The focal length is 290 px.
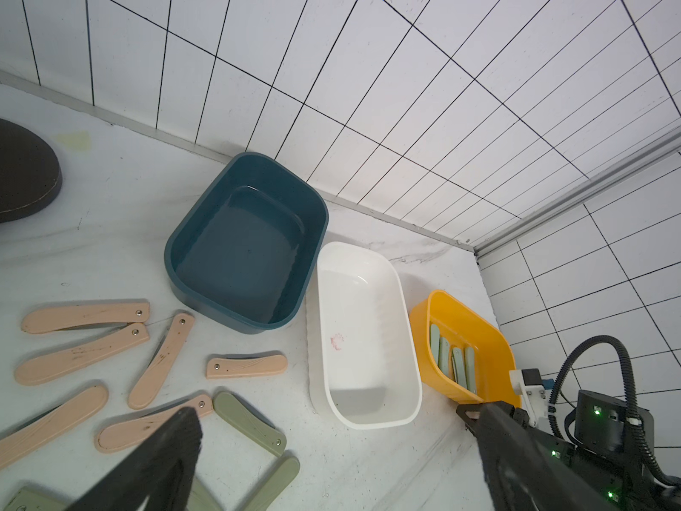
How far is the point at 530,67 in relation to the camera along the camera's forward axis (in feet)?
1.47

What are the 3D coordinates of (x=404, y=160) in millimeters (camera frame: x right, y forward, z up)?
(125, 568, 174)

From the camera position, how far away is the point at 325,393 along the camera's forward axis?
327 mm

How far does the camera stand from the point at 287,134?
488 millimetres

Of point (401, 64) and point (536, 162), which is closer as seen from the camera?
point (401, 64)

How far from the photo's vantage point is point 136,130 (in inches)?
16.63

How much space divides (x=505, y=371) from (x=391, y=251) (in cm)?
30.8

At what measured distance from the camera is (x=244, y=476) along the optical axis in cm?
30.4

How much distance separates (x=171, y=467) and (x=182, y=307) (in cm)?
29.7

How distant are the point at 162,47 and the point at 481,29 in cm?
42.2

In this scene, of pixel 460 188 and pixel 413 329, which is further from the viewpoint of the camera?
pixel 460 188

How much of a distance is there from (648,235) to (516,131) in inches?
14.01

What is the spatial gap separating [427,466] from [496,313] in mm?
512

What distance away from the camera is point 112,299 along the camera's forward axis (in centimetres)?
30.2

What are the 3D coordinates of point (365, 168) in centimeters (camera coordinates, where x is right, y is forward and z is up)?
(5.0, 57.2, 16.2)

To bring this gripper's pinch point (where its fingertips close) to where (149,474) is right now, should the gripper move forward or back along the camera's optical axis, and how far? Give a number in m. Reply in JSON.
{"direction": "back", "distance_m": 0.026}

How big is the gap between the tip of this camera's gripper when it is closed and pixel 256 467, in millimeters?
291

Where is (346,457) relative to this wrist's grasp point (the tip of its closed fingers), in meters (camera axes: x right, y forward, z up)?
(0.010, 0.280, -0.197)

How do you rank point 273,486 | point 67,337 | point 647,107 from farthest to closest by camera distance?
point 647,107 → point 273,486 → point 67,337

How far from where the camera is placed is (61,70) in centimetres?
36.4

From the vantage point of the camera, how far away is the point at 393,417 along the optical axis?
412 mm

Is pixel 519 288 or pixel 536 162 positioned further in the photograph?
pixel 519 288

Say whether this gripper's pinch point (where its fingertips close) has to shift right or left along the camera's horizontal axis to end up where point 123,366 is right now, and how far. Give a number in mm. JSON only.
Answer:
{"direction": "left", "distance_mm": 218}

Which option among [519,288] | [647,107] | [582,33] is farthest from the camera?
[519,288]

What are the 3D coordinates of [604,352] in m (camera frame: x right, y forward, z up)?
(0.555, 0.621, -0.192)

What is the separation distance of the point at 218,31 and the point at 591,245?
83.3 centimetres

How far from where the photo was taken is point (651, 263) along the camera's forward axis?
0.59 metres
